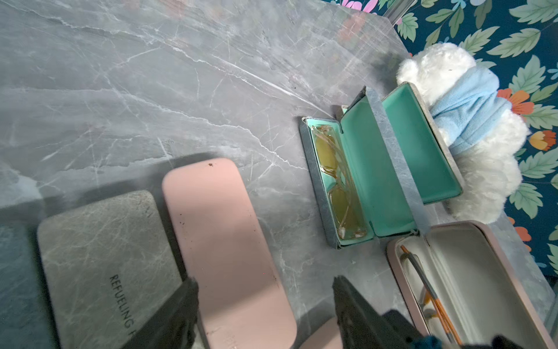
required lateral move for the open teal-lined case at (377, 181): right
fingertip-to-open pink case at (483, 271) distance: 28.7 centimeters
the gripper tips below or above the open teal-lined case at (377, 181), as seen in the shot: below
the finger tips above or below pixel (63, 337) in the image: above
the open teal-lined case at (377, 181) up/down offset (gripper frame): 2.7 centimeters down
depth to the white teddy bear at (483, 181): 32.0 centimeters
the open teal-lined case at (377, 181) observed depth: 23.8 centimeters
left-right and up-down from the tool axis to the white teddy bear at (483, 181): 34.8 centimeters right, 6.7 centimeters down
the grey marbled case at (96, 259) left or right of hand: left
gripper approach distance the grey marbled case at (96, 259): 2.7 centimeters
